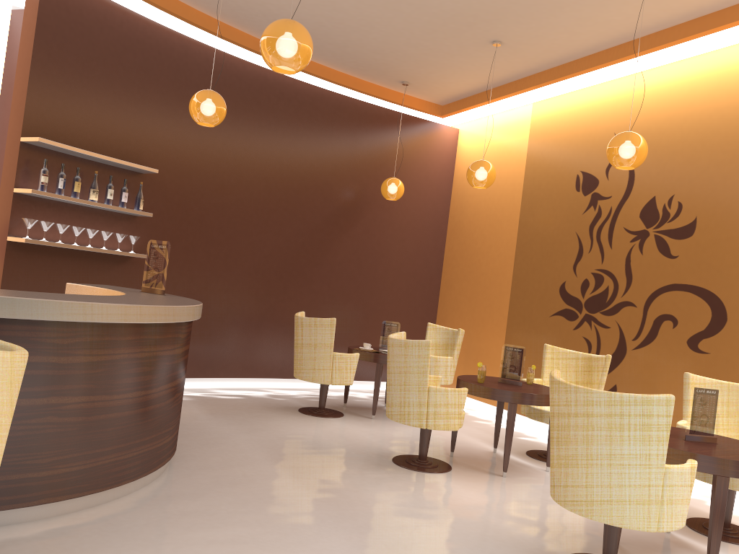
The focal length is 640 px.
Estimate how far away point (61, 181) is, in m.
5.731
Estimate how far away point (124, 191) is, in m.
6.285
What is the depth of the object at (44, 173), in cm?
561.7
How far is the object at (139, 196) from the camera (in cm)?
646.5
